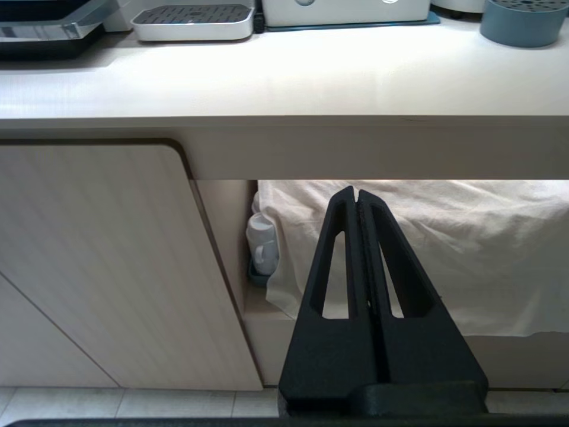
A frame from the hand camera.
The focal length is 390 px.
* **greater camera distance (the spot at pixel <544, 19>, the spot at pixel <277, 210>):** spot at pixel <277, 210>
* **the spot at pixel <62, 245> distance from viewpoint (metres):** 0.677
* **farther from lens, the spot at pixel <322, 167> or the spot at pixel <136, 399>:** spot at pixel <136, 399>
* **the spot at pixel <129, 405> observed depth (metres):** 1.147
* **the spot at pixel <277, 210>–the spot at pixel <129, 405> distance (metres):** 0.790
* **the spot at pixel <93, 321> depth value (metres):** 0.867
